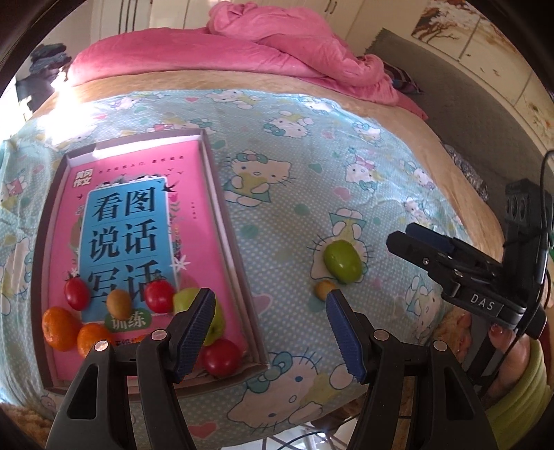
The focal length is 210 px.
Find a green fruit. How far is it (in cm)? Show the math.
Position in the image: (341, 258)
Edge pixels: (330, 243), (355, 281)
Size in pixels = √((355 - 330)² + (281 - 243)²) = 45 px
Actual size ≈ 5.3 cm
Depth = focal length · actual size / size in pixels = 210 · 5.3 / 45 = 24.7 cm
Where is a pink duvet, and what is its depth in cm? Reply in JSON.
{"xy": [322, 61], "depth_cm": 50.4}
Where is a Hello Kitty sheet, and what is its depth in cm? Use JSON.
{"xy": [310, 174], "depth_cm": 32.7}
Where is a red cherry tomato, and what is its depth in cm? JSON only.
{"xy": [220, 358], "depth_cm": 14.1}
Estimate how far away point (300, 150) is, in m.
0.350
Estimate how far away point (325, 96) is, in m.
0.578
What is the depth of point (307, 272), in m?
0.239
